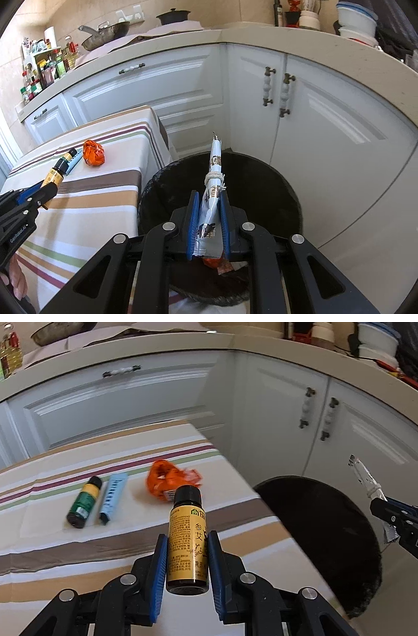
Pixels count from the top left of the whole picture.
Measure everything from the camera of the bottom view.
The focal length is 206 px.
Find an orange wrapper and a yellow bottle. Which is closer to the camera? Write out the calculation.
Orange wrapper: pixel (166, 480), depth ≈ 21.1 cm
Yellow bottle: pixel (186, 542), depth ≈ 10.9 cm
Depths: 10.9 < 21.1
Closer to the camera: yellow bottle
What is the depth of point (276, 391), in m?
0.55
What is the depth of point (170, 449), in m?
0.31
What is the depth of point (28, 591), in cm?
14.0
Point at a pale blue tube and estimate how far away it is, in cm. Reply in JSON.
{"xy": [113, 498], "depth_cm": 22.0}
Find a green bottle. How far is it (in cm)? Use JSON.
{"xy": [84, 503], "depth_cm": 20.6}
